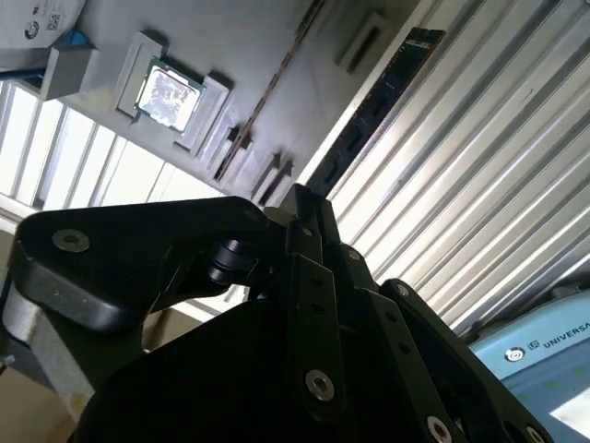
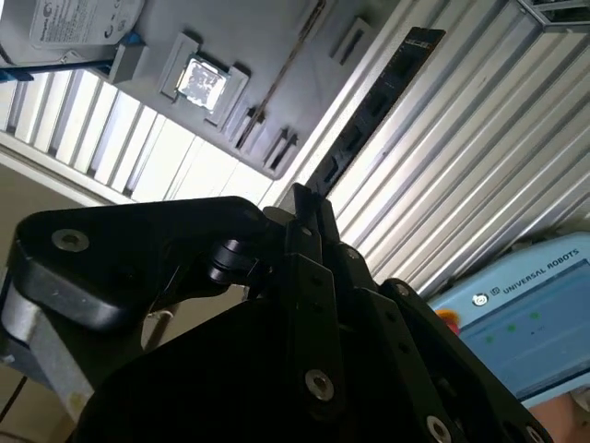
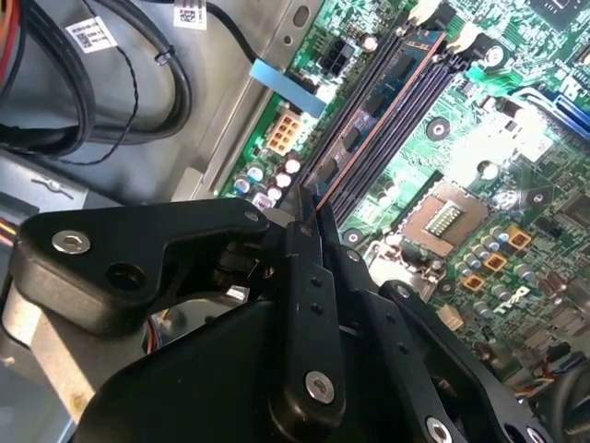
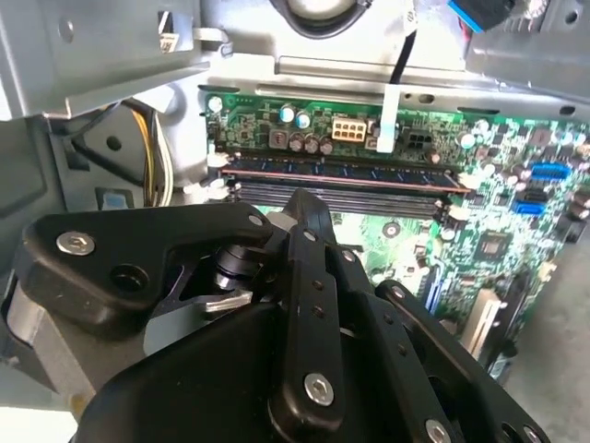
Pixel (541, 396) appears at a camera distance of 0.263 meters.
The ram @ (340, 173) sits 0.201 meters from the camera.
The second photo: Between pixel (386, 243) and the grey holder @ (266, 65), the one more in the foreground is the grey holder @ (266, 65).
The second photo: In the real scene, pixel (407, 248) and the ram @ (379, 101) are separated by 0.288 meters, point to point.
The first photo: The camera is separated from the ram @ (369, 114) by 0.141 meters.
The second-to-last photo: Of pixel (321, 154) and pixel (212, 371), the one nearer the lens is pixel (212, 371).
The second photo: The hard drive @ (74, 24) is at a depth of 0.220 meters.
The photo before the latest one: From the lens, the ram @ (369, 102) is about 0.161 meters away.
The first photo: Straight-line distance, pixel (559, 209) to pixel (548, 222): 0.014 meters.
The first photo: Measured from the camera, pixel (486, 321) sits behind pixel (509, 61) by 0.109 meters.
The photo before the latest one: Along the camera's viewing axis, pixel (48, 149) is 0.169 meters out.
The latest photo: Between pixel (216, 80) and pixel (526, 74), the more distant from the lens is pixel (216, 80).
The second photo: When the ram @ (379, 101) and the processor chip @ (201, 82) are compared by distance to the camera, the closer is the ram.
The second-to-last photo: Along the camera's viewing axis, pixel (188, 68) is 0.180 meters out.
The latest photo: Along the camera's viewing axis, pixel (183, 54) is 0.176 meters out.
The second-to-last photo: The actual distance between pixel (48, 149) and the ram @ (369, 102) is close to 0.150 meters.
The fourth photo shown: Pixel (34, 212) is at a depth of 0.234 meters.
